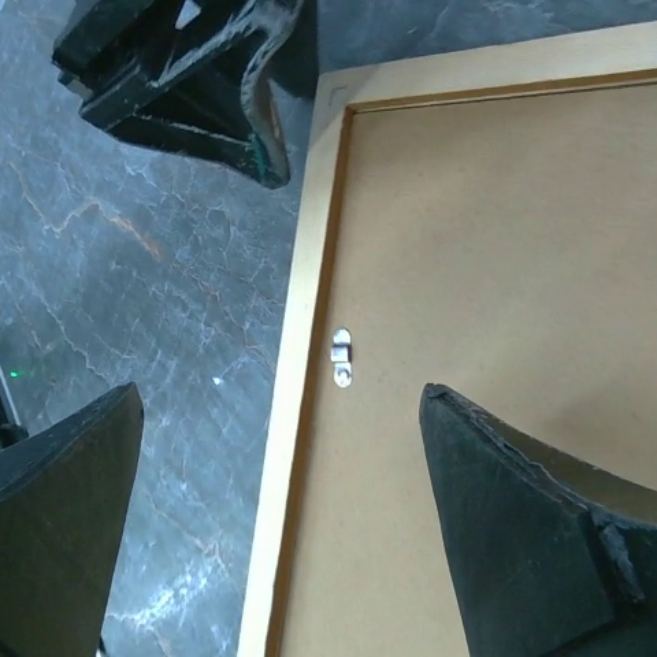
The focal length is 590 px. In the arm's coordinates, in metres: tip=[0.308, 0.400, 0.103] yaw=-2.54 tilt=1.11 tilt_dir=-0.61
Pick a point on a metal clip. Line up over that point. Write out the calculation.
Metal clip: pixel (342, 341)
Spot straight below the gripper: (416, 396)
Error right in the picture ≈ -0.030 m
Error up in the picture ≈ 0.022 m
Picture right, in the arm's axes = (cos(yaw), sin(yaw)) = (cos(-2.54), sin(-2.54)) = (-0.824, -0.566)
Picture up, in the arm's axes = (-sin(yaw), cos(yaw)) = (0.566, -0.824)
Move = error right * picture right + error up * picture up = -0.030 * (-0.824, -0.566) + 0.022 * (0.566, -0.824) = (0.037, -0.001) m
Target = tip + move = (0.308, 0.400) + (0.037, -0.001) = (0.345, 0.399) m
Distance to move = sqrt(0.037^2 + (-0.001)^2) = 0.037 m
Lined up before the move (within 0.02 m)? 0.037 >= 0.02, so no
